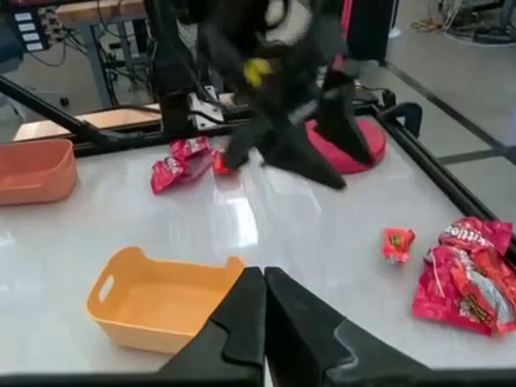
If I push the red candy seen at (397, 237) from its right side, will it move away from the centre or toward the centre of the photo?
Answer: toward the centre
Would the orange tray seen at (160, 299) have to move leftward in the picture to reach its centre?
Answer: no
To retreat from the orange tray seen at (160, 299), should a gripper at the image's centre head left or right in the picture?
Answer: right
